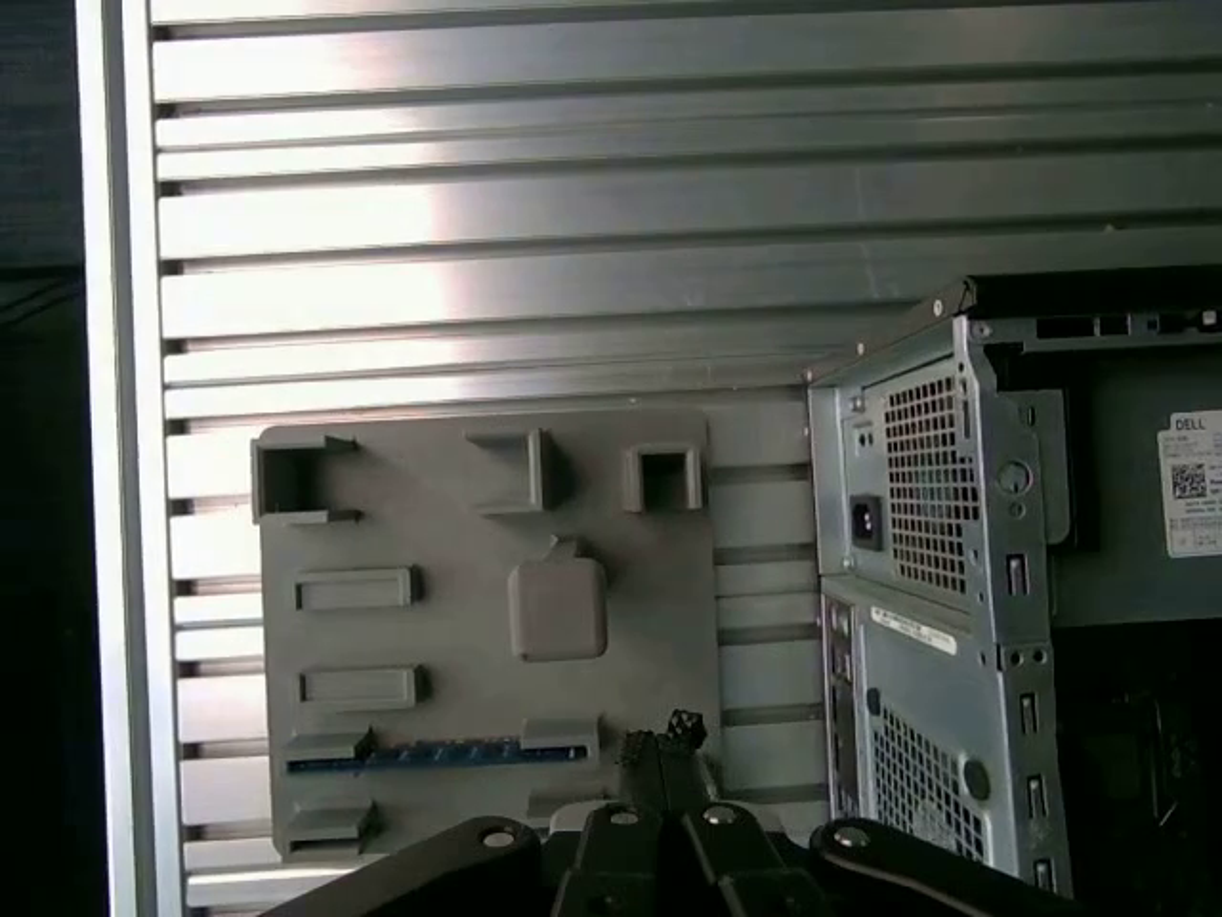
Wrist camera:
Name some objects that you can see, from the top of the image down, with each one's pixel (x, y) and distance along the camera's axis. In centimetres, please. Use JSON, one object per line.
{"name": "metal computer case", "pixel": [944, 493], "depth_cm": 26.0}
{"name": "gray rounded square part", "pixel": [558, 612], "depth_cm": 22.8}
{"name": "blue RAM module", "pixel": [493, 751], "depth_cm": 34.6}

